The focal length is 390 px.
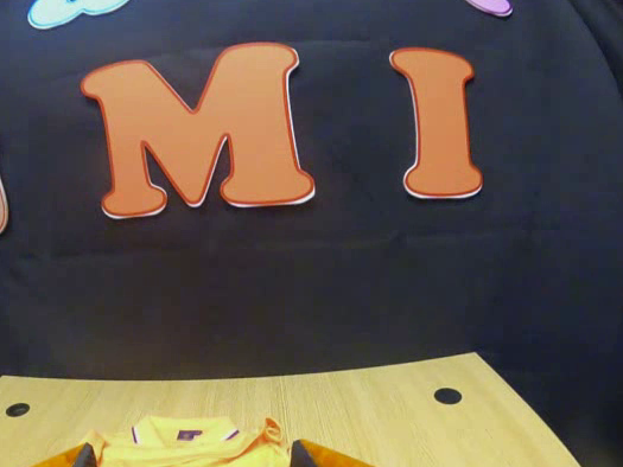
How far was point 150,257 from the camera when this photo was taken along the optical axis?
0.609 m

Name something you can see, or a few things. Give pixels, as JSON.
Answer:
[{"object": "desk", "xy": [490, 456]}]

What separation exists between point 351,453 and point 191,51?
74.1 centimetres

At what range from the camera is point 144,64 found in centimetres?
53.1

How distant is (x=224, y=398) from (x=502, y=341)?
0.632m

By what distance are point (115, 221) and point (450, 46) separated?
0.718 m

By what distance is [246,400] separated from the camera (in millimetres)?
622

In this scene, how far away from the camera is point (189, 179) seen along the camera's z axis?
0.581m

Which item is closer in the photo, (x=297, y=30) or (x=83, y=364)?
(x=297, y=30)

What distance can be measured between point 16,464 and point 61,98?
0.709 metres

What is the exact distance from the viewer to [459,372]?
0.700m

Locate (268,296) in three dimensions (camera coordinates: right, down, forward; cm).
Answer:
(-7.3, 12.6, 66.0)

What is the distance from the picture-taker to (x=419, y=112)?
0.616m

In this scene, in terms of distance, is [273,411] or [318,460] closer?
[318,460]

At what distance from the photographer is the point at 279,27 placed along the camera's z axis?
0.558m

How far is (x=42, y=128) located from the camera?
523mm

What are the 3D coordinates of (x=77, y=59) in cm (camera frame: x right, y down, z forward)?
(-36.1, -36.6, 51.1)

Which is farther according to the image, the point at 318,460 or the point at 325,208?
the point at 325,208
